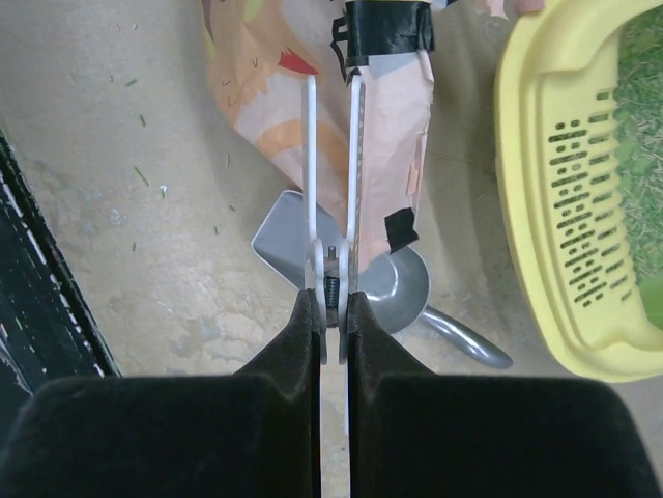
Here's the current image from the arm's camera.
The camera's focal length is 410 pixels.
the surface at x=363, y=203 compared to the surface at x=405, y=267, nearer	the surface at x=363, y=203
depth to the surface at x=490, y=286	357 millimeters
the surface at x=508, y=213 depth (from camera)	256 millimeters
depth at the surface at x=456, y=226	340 millimeters
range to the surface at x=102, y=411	33 millimeters
